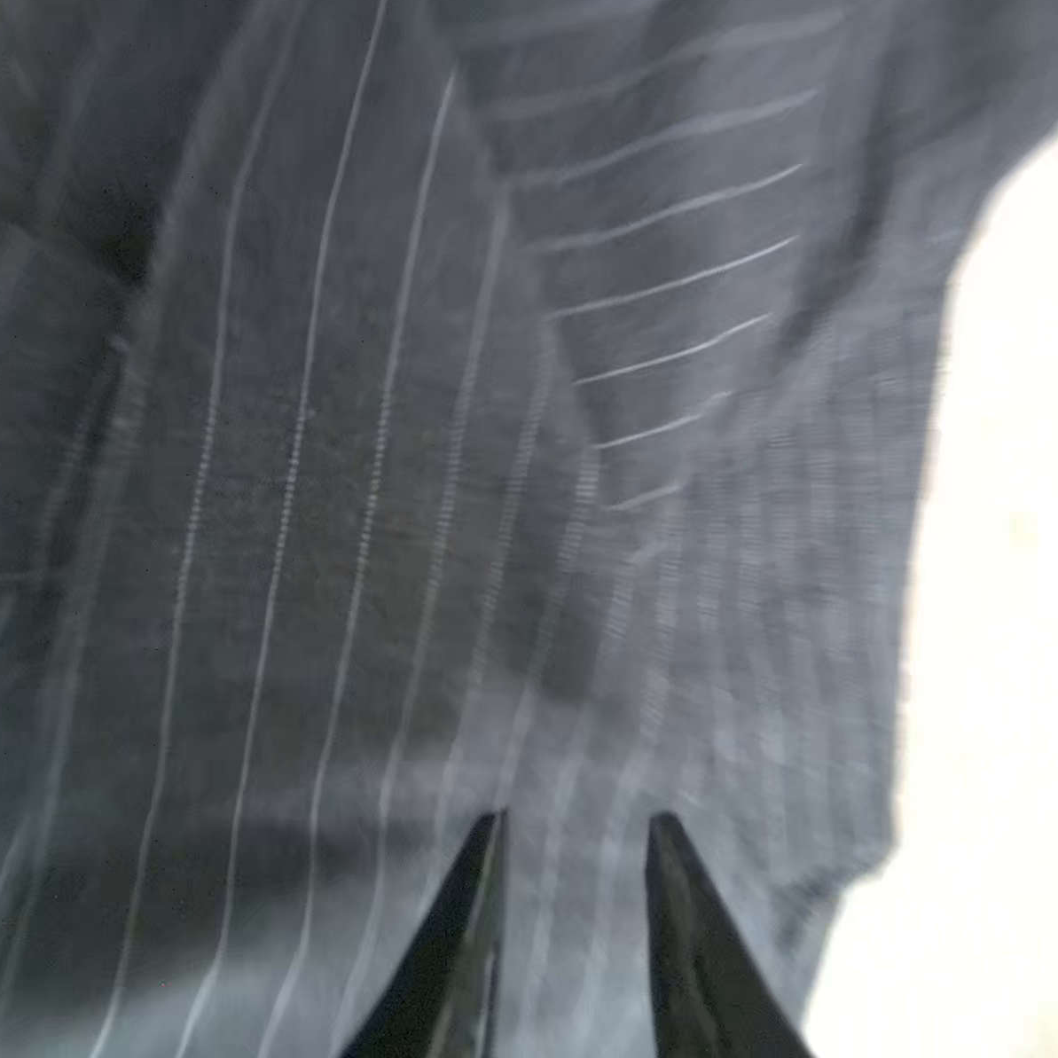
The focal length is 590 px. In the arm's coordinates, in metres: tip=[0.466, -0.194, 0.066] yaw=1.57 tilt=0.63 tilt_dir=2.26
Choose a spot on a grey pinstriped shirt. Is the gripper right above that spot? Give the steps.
Grey pinstriped shirt: pixel (384, 475)
Going straight down, the gripper lands at: (478, 743)
Offset right in the image ~ -0.019 m
Offset up in the image ~ 0.056 m
Image right, in the arm's axes = (cos(yaw), sin(yaw)) = (cos(1.57), sin(1.57)) = (0.001, 1.000)
Image up, in the arm's axes = (-sin(yaw), cos(yaw)) = (-1.000, 0.001)
Move = offset right * image right + offset up * image up = -0.019 * (0.001, 1.000) + 0.056 * (-1.000, 0.001) = (-0.056, -0.019) m
Target = tip + move = (0.466, -0.194) + (-0.056, -0.019) = (0.410, -0.213) m
Length of the move = sqrt((-0.056)**2 + (-0.019)**2) = 0.059 m
Lined up (within 0.02 m)? 0.059 >= 0.02, so no
